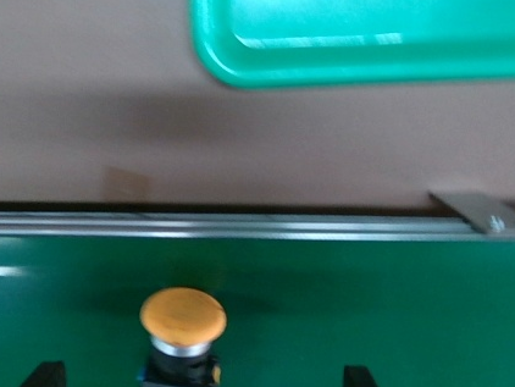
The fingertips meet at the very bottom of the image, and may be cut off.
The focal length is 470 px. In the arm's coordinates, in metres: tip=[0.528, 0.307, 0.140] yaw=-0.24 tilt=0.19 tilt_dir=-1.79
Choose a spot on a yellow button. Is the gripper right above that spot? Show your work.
Yellow button: at (183, 316)
Where the gripper would land: (216, 276)
Offset right in the picture ≈ -0.016 m
Offset up in the picture ≈ -0.012 m
Picture right, in the arm's axes = (cos(yaw), sin(yaw)) = (cos(-0.24), sin(-0.24)) = (0.971, -0.238)
Picture up, in the arm's axes = (-sin(yaw), cos(yaw)) = (0.238, 0.971)
Move = offset right × picture right + offset up × picture up = -0.016 × (0.971, -0.238) + (-0.012) × (0.238, 0.971) = (-0.018, -0.008) m
Target = tip + move = (0.528, 0.307) + (-0.018, -0.008) = (0.510, 0.299) m
Distance to move = √((-0.018)² + (-0.008)²) = 0.01970 m
Lined up (within 0.02 m)? 0.01970 < 0.02, so yes
